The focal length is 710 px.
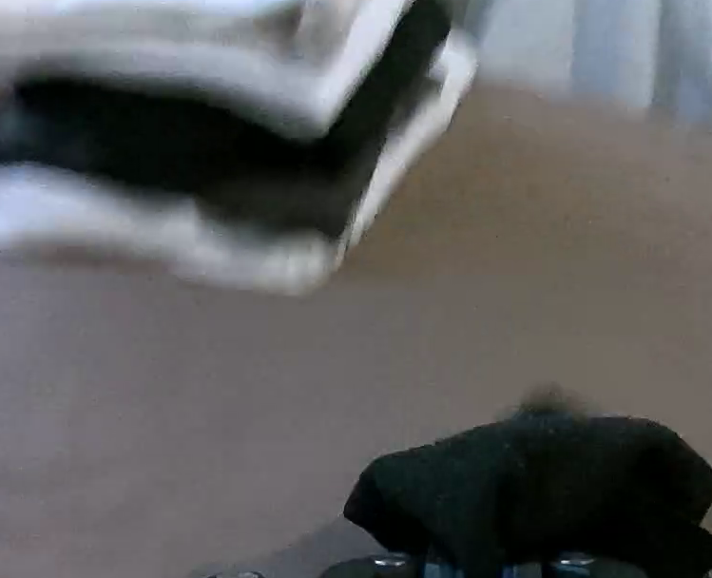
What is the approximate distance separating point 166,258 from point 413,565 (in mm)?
358

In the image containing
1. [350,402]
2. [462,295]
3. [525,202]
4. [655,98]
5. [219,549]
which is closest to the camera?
[219,549]

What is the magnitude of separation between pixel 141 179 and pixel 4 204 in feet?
0.367

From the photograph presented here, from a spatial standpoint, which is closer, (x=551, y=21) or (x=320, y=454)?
(x=320, y=454)

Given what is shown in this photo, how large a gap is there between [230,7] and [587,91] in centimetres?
80.1

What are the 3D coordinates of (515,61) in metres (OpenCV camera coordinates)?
(0.241, -0.363, 1.057)

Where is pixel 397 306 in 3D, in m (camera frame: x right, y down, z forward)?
(0.023, 0.010, 0.395)

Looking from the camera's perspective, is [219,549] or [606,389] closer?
[219,549]

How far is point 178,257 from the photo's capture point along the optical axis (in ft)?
1.407

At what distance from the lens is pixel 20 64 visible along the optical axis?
386 mm

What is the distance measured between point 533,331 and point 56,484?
25.6 cm

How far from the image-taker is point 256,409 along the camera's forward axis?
1.043 feet

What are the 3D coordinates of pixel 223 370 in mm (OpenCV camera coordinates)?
(-65, 39, 341)

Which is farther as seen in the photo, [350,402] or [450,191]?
[450,191]

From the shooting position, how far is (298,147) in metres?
0.401

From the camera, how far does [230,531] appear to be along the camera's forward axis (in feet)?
0.839

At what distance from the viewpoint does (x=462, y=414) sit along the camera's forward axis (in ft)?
1.046

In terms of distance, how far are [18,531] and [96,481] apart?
4.1 cm

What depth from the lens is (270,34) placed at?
36.7cm

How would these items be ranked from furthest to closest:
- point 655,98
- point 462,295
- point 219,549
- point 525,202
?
1. point 655,98
2. point 525,202
3. point 462,295
4. point 219,549

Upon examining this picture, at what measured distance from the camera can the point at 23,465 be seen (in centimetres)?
27.7

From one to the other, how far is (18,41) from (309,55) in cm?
18.4

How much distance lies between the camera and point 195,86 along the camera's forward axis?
15.51 inches
